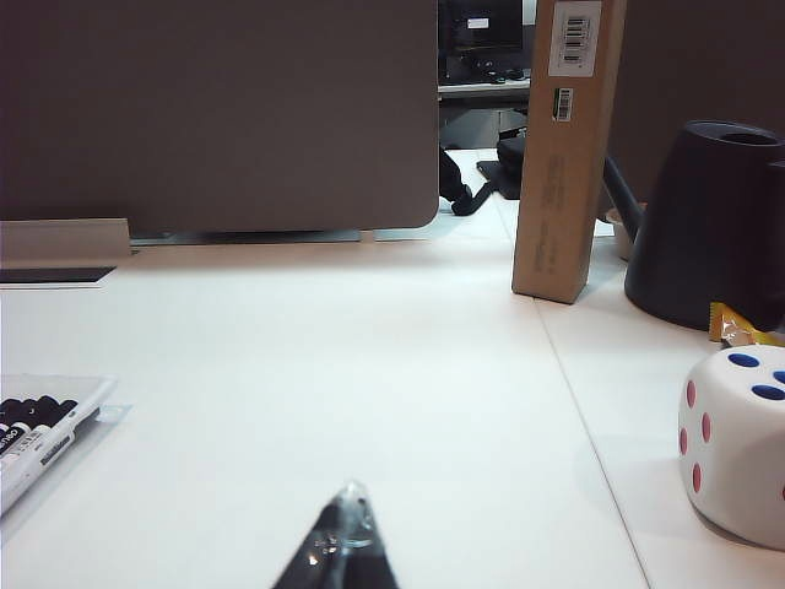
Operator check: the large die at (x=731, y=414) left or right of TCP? Right, that's it.
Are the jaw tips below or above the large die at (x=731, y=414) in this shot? In the shot, the jaw tips are below the large die at (x=731, y=414).
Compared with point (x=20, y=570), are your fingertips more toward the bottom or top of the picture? The fingertips are nearer the top of the picture than point (x=20, y=570).
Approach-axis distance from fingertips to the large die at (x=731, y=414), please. Estimated 0.150 metres.
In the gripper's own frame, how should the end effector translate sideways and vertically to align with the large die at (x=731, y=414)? It's 0.173 metres to the right and 0.117 metres down.
